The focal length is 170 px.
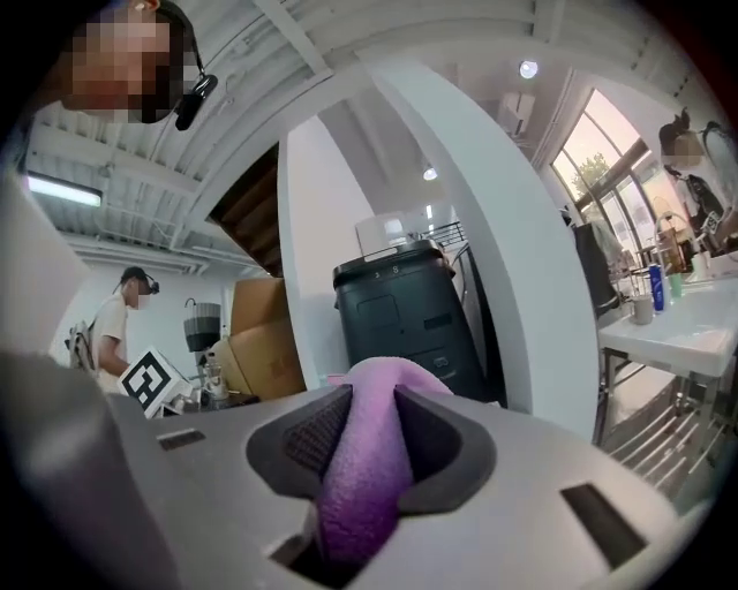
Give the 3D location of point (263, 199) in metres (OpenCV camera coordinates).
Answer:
(-1.242, -1.157, 1.663)

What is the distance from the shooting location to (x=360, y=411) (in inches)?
3.82

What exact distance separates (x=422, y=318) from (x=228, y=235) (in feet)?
8.142

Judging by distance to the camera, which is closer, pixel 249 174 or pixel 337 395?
pixel 337 395

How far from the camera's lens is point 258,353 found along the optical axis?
734 millimetres

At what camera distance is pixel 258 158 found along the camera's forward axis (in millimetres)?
1186

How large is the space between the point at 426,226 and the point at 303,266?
19.457ft

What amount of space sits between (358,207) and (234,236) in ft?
5.653

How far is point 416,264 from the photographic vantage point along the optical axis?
0.682 m

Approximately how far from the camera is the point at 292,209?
90.1 centimetres

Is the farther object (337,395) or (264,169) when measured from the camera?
(264,169)

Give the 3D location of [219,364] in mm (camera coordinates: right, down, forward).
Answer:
(-771, 330, 692)

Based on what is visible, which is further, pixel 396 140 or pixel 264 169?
pixel 396 140

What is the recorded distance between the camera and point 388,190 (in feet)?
14.715

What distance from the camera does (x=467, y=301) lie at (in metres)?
0.915

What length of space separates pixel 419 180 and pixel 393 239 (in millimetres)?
3953

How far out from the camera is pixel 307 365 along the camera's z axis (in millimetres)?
777
